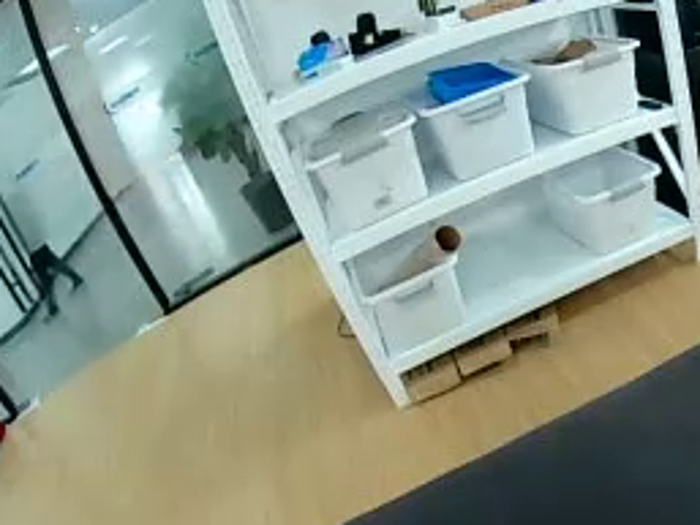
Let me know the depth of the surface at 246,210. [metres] 3.07 m.
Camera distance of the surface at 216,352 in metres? 2.56 m.
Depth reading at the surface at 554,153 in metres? 1.45 m.
